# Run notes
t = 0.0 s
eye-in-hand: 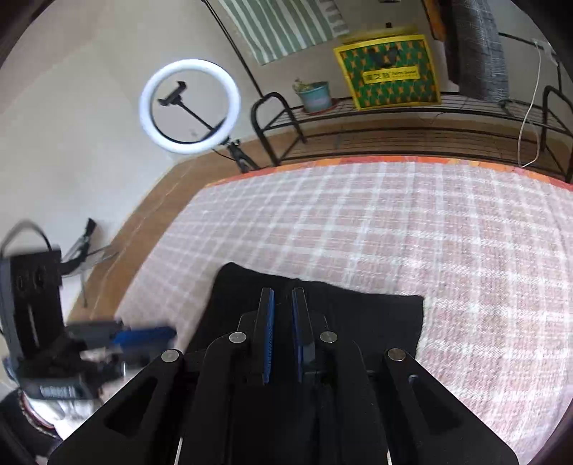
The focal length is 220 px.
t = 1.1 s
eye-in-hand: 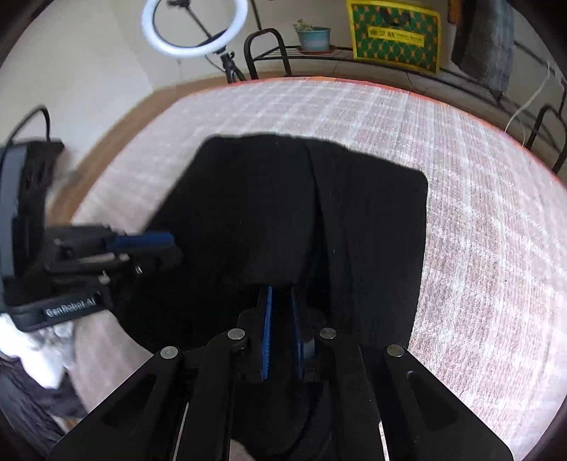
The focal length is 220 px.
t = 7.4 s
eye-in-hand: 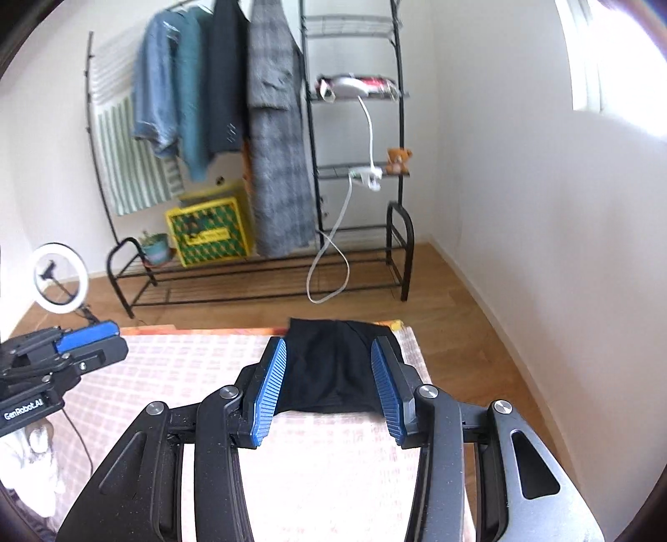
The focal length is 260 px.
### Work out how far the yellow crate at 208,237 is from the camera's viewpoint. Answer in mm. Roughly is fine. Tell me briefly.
Close to 930 mm.

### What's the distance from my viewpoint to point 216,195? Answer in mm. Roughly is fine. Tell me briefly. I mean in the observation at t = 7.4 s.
The depth is 939 mm.

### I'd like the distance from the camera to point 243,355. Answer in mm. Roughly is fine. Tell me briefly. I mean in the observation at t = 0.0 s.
Around 64 mm.

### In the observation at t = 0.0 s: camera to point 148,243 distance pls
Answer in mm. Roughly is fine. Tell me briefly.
Depth: 1284 mm.

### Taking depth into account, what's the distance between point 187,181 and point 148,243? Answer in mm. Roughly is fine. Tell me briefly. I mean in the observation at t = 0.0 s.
Best guess: 631 mm.

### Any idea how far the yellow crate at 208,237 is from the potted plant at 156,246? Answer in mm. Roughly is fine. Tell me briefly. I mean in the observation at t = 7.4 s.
Somewhere around 324 mm.

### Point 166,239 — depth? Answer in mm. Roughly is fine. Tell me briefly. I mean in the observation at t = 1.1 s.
Roughly 147 mm.

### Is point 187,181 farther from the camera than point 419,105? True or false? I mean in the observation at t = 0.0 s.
True.

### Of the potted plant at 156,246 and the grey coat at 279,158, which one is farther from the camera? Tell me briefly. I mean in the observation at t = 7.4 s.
That's the potted plant.

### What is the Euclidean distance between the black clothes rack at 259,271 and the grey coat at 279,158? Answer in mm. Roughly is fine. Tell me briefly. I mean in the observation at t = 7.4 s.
Best guess: 722 mm.

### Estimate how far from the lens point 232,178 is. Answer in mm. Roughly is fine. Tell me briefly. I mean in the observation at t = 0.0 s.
Approximately 566 mm.

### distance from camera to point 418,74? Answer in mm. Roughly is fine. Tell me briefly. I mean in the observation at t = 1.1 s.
Approximately 494 mm.

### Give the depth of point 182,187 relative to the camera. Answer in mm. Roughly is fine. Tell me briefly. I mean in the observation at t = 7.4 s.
Estimated at 899 mm.

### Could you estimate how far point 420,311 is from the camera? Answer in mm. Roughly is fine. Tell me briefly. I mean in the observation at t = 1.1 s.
I'd say 124 mm.

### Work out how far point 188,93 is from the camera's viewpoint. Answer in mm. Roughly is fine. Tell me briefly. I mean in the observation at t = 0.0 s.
Around 1381 mm.

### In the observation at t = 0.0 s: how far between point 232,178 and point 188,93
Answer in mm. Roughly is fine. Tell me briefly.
Close to 1436 mm.

